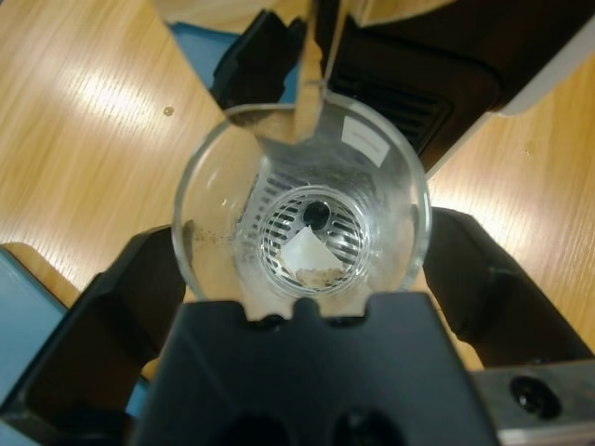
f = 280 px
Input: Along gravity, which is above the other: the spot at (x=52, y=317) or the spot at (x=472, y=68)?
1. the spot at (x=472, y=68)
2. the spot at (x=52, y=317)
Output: 1.
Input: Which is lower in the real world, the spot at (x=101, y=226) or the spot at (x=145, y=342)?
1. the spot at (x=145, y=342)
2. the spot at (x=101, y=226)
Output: 2.
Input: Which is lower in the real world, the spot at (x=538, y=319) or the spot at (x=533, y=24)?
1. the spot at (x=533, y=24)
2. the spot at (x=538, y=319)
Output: 2.
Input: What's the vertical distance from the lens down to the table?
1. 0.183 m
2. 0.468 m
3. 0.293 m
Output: 1.
